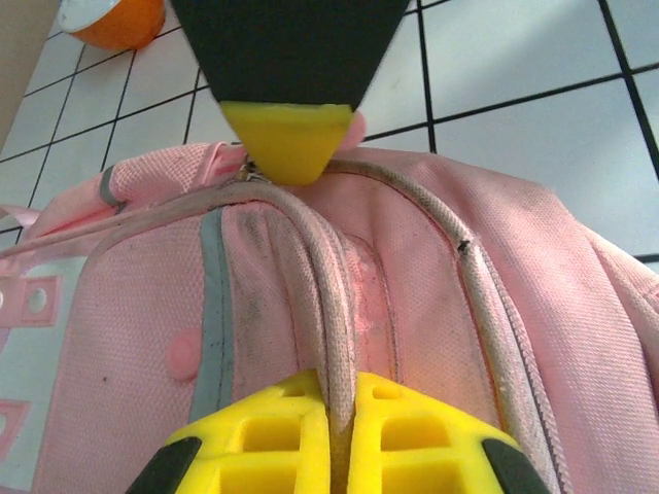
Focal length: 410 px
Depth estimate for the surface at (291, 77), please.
0.097 m from the camera.
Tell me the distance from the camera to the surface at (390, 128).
The depth is 0.257 m.
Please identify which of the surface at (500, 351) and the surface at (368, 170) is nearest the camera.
the surface at (500, 351)
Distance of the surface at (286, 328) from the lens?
0.106 m.
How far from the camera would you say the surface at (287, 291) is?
Looks like 0.108 m.
